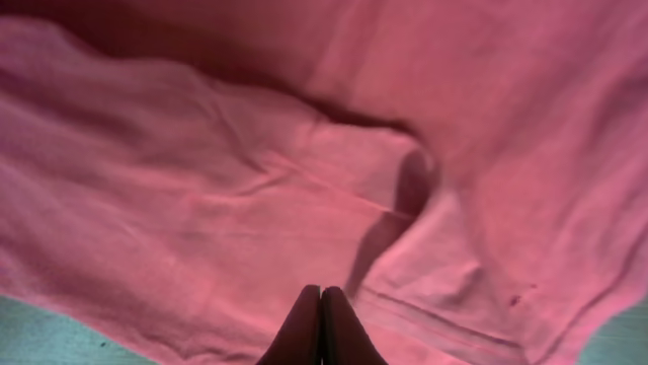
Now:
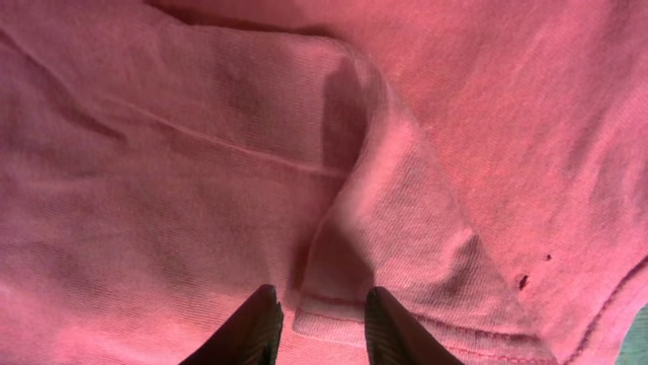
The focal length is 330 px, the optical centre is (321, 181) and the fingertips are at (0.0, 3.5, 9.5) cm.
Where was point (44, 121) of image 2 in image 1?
[223, 159]
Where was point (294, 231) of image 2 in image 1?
[368, 247]
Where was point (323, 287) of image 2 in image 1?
[376, 286]
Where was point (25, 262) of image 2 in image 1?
[189, 244]
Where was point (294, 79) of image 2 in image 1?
[384, 157]
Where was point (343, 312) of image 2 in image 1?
[385, 304]
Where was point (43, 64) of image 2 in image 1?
[232, 127]
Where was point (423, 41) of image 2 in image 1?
[468, 140]
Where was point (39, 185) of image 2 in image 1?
[210, 196]
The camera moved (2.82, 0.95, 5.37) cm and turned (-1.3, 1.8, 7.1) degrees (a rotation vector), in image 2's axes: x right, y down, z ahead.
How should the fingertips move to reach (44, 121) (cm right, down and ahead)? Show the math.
Match in image 1: (223, 159)
Lens distortion: small
Corrected for the turn = (223, 159) rotated by (1.3, -1.8, -7.1) degrees = (209, 164)
Disparity in x = 209 - 44 = 165 px
Pixels from centre = 209 - 321 = -112 px
Depth = (focal length × move right - pixels from centre × move ahead) / disparity = (330 × 2.82 - (-112) × 5.37) / 165 = (930.6 - (-601.44)) / 165 = 1532.04 / 165 = 9.3 cm
Right of the camera = (x - centre x) × depth / focal length = (44 - 321) × 9.3 / 330 = -7.8 cm
Down from the camera = (y - centre y) × depth / focal length = (121 - 181) × 9.3 / 330 = -1.7 cm
Offset = (right, down, depth) - fingertips = (-7.8, -1.7, 9.3) - (0.0, 3.5, 9.5) = (-7.8, -5.2, -0.2) cm
Between the fingers? no
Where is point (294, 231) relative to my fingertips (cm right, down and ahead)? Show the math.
Match in image 1: (368, 247)
Lens distortion: small
Corrected for the turn = (368, 247) rotated by (1.3, -1.8, -7.1) degrees = (365, 233)
Disparity in x = 365 - 294 = 71 px
Pixels from centre = 365 - 321 = 44 px
Depth = (focal length × move right - pixels from centre × move ahead) / disparity = (330 × 2.82 - 44 × 5.37) / 71 = (930.6 - 236.28) / 71 = 694.32 / 71 = 9.8 cm
Right of the camera = (x - centre x) × depth / focal length = (294 - 321) × 9.8 / 330 = -0.8 cm
Down from the camera = (y - centre y) × depth / focal length = (231 - 181) × 9.8 / 330 = 1.5 cm
Offset = (right, down, depth) - fingertips = (-0.8, 1.5, 9.8) - (0.0, 3.5, 9.5) = (-0.8, -2.0, 0.3) cm
Between the fingers? maybe
